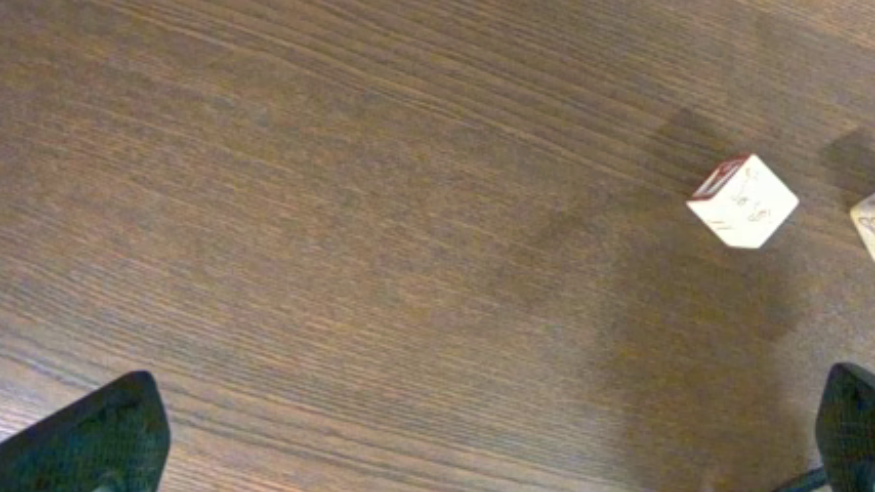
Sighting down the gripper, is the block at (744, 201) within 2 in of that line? No
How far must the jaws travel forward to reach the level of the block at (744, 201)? 7.4 in
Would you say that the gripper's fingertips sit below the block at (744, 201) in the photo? Yes
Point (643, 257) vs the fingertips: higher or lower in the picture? Higher
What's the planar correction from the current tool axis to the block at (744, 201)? Right 4.3 in / down 2.7 in
